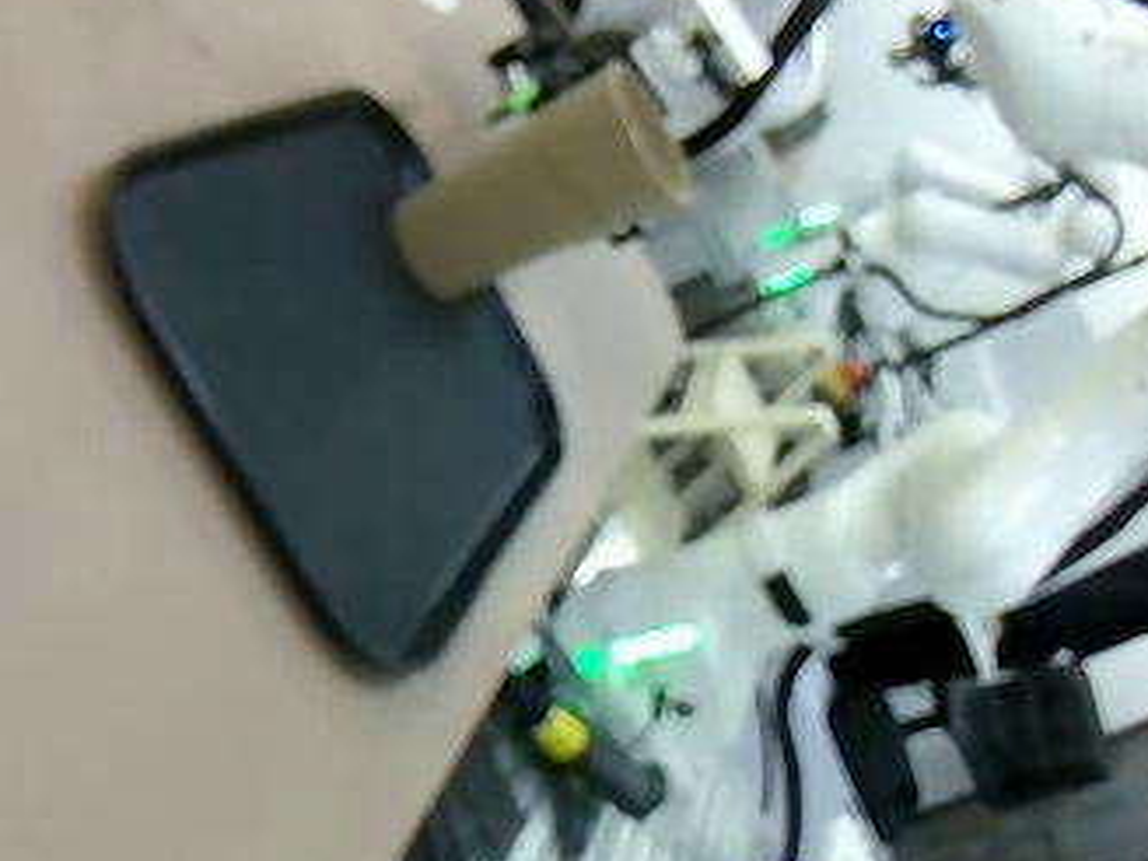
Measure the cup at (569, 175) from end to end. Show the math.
Physical size ≈ 16.5 cm
Edges: (408, 261), (662, 127)
Size in the image = √((662 − 408)² + (261 − 127)²) = 287 px
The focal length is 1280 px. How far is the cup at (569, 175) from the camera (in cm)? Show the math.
Depth = focal length × physical size ÷ size in the image = 1280 × 16.5 ÷ 287 = 73.6 cm
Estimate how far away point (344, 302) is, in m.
0.656
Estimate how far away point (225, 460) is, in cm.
52.2
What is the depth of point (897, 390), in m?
2.749
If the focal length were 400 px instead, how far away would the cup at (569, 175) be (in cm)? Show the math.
Depth = focal length × physical size ÷ size in the image = 400 × 16.5 ÷ 287 = 23.0 cm
